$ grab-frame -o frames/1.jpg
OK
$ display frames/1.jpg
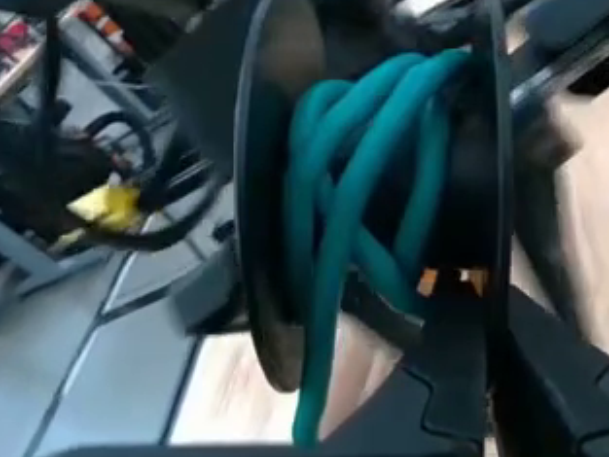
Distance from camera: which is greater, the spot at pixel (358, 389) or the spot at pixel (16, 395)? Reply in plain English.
Probably the spot at pixel (16, 395).

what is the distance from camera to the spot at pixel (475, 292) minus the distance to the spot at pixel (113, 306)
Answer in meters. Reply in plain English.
That's about -2.58 m.

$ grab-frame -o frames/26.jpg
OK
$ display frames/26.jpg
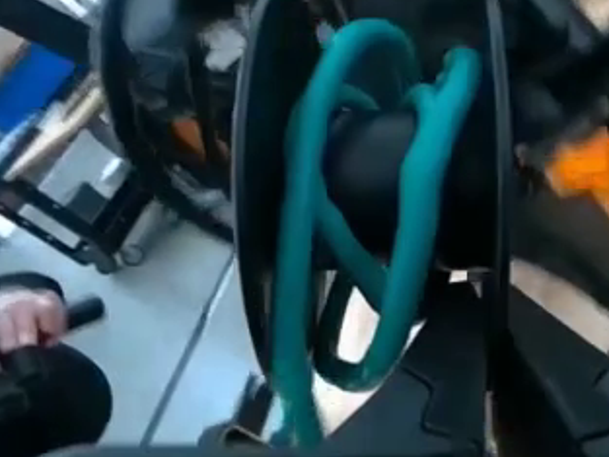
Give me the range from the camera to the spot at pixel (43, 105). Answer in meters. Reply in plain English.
I'd say 3.35 m.

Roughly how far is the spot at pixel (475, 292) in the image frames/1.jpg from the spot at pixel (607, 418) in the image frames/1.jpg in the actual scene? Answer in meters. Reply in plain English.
Just about 0.04 m.

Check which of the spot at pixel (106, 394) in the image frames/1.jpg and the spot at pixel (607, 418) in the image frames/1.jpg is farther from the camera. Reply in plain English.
The spot at pixel (106, 394) in the image frames/1.jpg.

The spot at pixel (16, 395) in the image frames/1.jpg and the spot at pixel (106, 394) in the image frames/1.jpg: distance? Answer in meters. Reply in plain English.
Around 0.65 m, point to point.

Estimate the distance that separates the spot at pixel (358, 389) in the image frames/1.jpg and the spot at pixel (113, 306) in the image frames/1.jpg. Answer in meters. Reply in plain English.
Close to 2.45 m.

